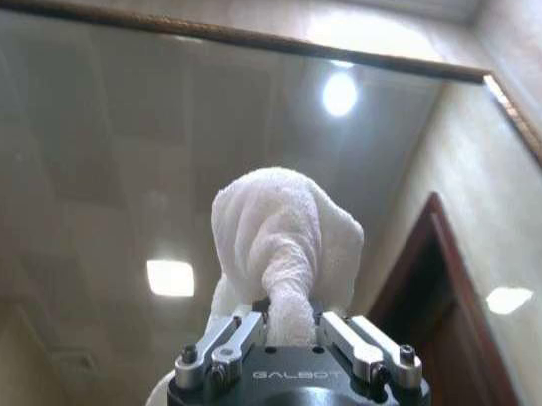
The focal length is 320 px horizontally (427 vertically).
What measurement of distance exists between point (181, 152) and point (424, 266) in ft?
3.05

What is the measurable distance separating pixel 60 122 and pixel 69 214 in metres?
0.35

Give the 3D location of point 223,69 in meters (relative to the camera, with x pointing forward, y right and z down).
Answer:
(1.008, -0.145, -0.313)

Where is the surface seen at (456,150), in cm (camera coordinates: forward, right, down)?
(99.7, 57.8, -12.2)

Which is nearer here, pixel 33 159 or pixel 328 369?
pixel 328 369

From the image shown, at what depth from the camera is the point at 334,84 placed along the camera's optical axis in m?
1.05

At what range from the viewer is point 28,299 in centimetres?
163.0

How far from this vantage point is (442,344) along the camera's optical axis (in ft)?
3.71

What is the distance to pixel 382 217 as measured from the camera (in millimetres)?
1389

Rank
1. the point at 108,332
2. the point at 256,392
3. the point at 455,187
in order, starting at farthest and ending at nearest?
the point at 108,332, the point at 455,187, the point at 256,392

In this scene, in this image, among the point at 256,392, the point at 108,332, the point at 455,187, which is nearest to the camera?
the point at 256,392

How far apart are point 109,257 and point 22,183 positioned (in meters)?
0.40

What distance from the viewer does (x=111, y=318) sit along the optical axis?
1745mm

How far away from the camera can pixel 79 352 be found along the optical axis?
1.93 meters

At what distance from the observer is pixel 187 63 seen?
0.99m

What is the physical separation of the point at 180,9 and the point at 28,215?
1044 millimetres

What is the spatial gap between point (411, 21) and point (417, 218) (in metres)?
0.50

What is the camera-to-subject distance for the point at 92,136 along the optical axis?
1.12 m

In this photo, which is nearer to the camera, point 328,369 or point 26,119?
point 328,369

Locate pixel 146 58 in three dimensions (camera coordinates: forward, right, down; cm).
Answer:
(97.8, -37.4, -33.0)

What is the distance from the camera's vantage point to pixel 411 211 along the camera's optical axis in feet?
4.00

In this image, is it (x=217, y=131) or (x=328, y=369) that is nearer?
(x=328, y=369)

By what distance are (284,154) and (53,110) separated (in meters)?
0.79
